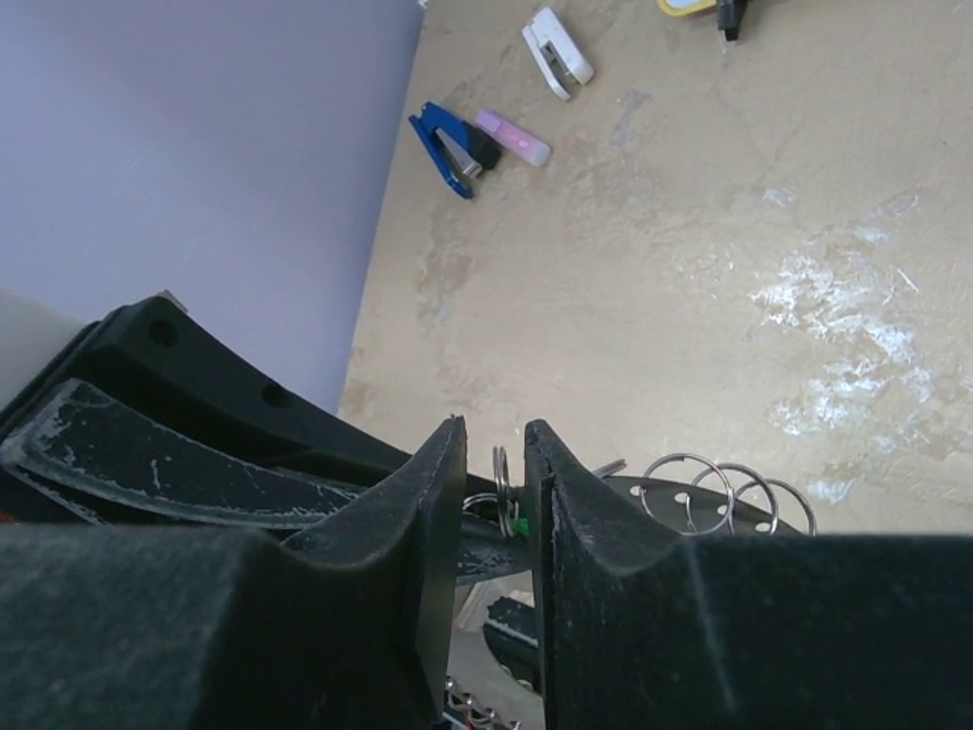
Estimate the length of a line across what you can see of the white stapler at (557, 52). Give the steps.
Actual span ≈ 4.0 cm
Opposite edges: (539, 66), (574, 41)
Span in pixels = √((574 - 539)² + (66 - 41)²) = 43 px
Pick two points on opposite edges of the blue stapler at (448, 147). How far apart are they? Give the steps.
Actual span ≈ 5.6 cm
Opposite edges: (435, 164), (467, 123)
Span in pixels = √((467 - 435)² + (164 - 123)²) = 52 px
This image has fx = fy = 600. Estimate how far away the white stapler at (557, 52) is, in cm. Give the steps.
Depth = focal length × actual span / span in pixels = 600 × 4.0 / 43 = 55.8 cm
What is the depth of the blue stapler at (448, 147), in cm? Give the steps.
Depth = focal length × actual span / span in pixels = 600 × 5.6 / 52 = 64.6 cm
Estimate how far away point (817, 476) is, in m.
0.384
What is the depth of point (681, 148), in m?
0.499
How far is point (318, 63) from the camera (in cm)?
72.2
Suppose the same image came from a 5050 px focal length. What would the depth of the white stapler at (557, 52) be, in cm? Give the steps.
Depth = focal length × actual span / span in pixels = 5050 × 4.0 / 43 = 469.8 cm
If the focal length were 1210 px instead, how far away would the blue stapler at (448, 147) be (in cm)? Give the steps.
Depth = focal length × actual span / span in pixels = 1210 × 5.6 / 52 = 130.3 cm
